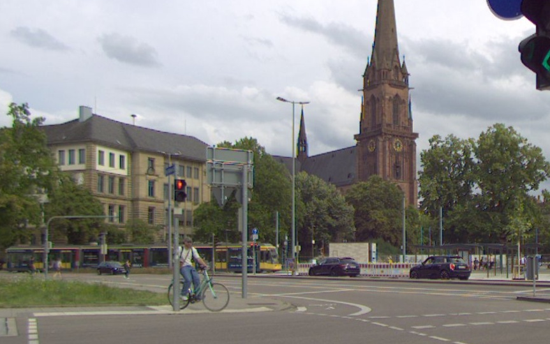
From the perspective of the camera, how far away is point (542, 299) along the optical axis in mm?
16126

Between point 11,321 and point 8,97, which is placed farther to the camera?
point 8,97

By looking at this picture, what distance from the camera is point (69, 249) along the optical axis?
82.1m

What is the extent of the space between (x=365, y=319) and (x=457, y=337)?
2.61 m

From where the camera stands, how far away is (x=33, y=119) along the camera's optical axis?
6407 cm

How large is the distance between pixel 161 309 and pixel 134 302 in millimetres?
2308

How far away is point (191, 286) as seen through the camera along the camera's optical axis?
16119 millimetres

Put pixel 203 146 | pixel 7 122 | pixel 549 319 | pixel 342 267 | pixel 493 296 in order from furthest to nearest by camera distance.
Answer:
pixel 7 122 > pixel 342 267 > pixel 203 146 > pixel 493 296 > pixel 549 319

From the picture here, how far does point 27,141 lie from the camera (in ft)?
211

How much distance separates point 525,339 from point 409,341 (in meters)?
1.76

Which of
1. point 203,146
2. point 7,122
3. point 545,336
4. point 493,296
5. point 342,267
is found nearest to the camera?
point 545,336

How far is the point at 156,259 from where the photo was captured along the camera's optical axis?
7628 cm

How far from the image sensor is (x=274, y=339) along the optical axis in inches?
363

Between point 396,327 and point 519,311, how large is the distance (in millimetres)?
3851

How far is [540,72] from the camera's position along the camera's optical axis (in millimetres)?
3469

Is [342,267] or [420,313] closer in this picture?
[420,313]

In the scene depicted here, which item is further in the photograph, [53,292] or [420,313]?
[53,292]

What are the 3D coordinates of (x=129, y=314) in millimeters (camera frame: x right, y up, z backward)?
(-2829, -2733, -12916)

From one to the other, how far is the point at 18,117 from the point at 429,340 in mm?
59332

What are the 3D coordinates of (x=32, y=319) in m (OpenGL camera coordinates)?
(-4.24, -2.56, -11.88)

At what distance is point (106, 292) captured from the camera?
1893cm

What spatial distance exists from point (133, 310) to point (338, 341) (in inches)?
241

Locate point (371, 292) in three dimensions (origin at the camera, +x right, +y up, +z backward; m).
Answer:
(3.54, -4.22, -22.52)
